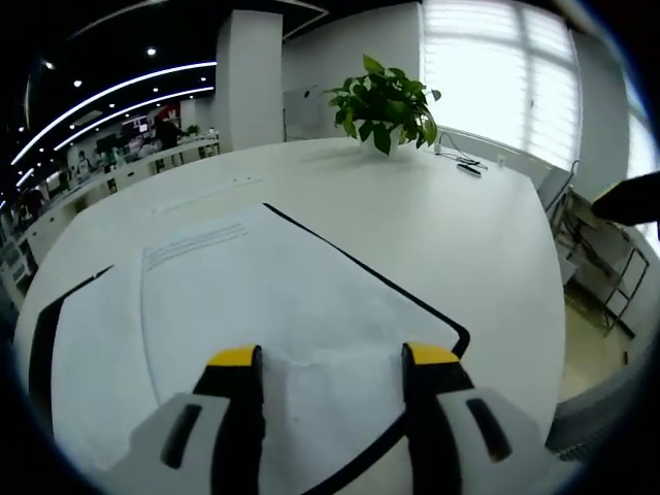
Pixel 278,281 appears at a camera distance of 17 centimetres.
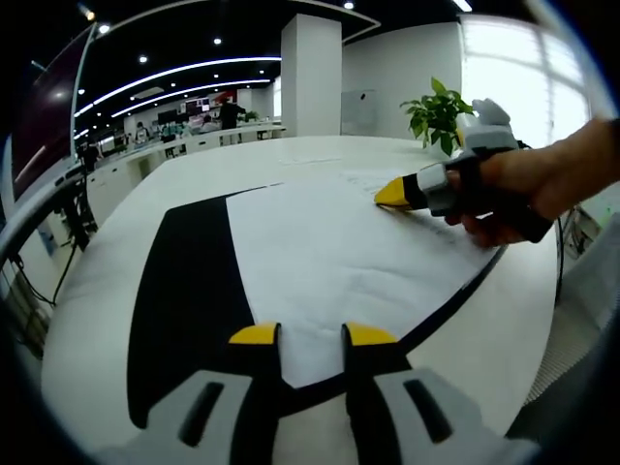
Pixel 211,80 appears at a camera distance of 448 centimetres.
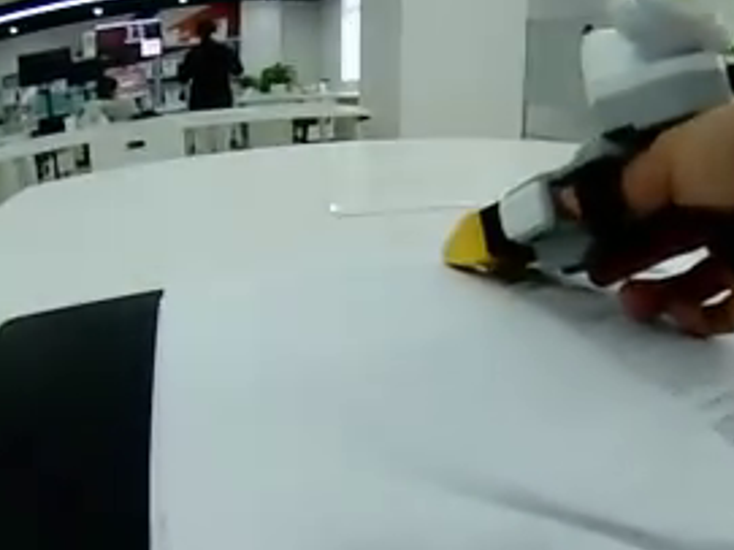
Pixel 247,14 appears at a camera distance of 643 centimetres.
